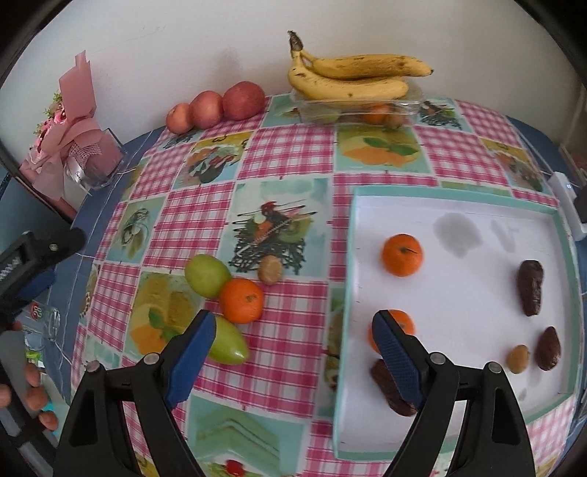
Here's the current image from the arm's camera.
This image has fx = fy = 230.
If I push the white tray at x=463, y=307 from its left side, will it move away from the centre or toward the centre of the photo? away from the centre
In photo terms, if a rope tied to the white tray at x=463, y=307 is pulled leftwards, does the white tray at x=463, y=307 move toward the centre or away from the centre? toward the centre
